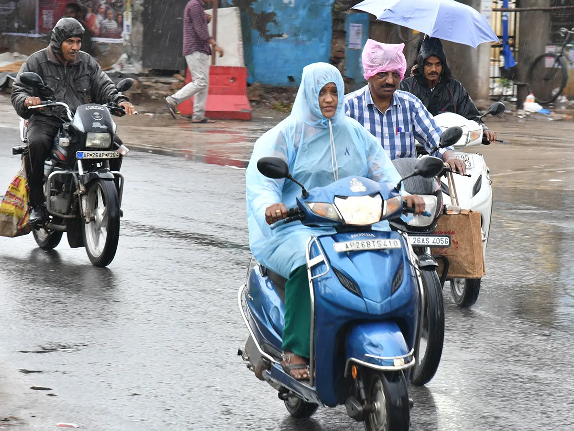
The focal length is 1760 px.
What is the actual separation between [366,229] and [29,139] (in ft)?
24.2

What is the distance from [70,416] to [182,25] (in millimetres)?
29146

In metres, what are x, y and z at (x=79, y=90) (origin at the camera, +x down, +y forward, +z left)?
(-1.03, 14.51, 1.71)

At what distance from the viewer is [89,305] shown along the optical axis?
11649 mm

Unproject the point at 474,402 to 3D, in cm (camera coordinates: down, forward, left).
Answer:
(93, 876, -93)

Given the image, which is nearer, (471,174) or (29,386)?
(29,386)

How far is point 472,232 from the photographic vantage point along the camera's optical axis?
10.5 m

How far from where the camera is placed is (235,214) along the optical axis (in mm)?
17727

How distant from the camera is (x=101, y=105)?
46.0 ft

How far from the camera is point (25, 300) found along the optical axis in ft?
38.7

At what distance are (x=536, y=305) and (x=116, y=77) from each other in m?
24.5

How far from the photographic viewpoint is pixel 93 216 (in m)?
13.8

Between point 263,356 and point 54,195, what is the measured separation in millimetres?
6686

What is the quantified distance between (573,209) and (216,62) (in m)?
18.1

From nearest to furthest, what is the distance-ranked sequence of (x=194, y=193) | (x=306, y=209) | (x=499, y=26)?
1. (x=306, y=209)
2. (x=194, y=193)
3. (x=499, y=26)

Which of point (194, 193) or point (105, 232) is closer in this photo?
point (105, 232)

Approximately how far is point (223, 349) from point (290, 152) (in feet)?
7.61

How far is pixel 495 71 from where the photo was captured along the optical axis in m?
40.3

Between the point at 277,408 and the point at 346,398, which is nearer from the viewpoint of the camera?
the point at 346,398

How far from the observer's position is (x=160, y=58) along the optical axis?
3680 centimetres

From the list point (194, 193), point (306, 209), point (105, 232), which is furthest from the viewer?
point (194, 193)

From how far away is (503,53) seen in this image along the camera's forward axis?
129 ft

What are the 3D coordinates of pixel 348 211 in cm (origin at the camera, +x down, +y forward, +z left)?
(-2, 705, -25)
